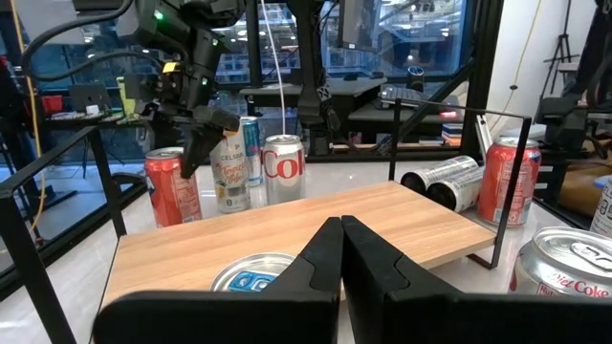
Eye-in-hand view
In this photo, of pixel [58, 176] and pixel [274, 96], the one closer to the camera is pixel [274, 96].
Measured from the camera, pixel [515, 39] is 2.8 metres away.
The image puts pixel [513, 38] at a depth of 2.8 metres.
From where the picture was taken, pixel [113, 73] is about 3.2 metres away.
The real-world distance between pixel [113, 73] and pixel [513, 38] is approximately 4.0 metres.
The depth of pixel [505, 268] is 0.4 metres.
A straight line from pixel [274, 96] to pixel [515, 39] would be 2.8 metres long.
